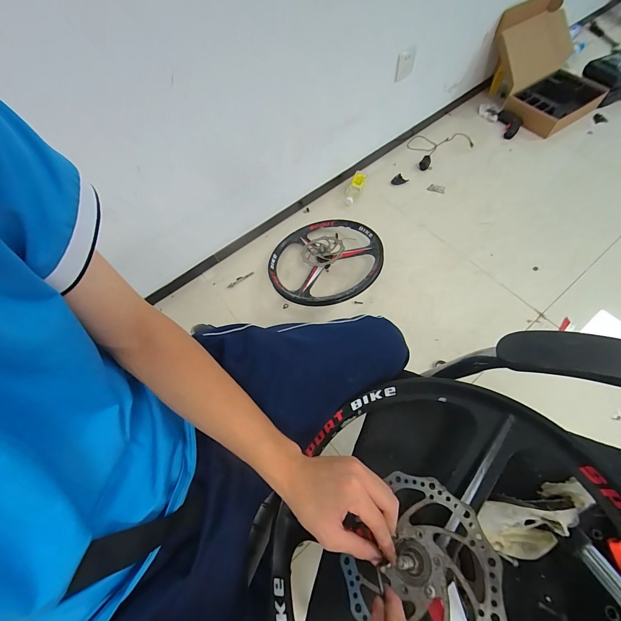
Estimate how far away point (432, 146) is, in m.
1.36
